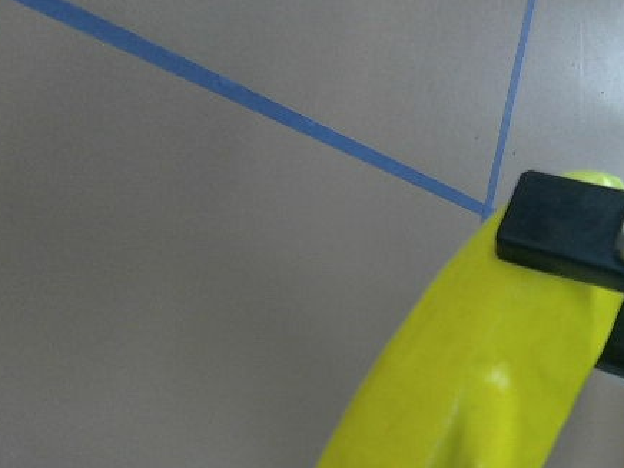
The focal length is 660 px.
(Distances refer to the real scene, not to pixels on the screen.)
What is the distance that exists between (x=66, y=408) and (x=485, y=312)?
239 millimetres

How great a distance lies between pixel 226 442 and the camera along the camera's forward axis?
1.273ft

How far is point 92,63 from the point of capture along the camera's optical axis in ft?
1.03

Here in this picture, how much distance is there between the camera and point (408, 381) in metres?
0.15

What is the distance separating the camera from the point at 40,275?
308 millimetres

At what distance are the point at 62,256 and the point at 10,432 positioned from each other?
0.08 meters

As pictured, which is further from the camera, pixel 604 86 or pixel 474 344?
pixel 604 86

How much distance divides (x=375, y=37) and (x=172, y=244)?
19.8cm

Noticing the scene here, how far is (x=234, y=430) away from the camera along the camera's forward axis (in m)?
0.39

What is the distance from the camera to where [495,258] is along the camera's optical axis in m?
0.17

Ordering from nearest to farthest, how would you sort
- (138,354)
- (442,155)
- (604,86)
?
(138,354), (442,155), (604,86)

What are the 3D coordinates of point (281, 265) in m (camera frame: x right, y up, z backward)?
(-0.019, -0.019, -0.403)

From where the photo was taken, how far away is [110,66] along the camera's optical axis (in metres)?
0.32

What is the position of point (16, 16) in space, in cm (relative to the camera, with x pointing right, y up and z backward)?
(-12.9, 9.5, -29.0)

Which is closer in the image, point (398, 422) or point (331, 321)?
point (398, 422)

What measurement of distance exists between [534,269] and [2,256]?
0.23 meters

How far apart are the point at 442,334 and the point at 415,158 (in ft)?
1.09

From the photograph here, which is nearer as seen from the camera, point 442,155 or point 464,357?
point 464,357

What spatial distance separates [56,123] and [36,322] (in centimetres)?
9.2

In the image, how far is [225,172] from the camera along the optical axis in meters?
0.37

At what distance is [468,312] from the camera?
158 millimetres

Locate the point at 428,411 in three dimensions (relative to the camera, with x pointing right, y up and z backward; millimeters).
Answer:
(25, -38, -143)

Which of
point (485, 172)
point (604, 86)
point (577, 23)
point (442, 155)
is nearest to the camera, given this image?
point (442, 155)
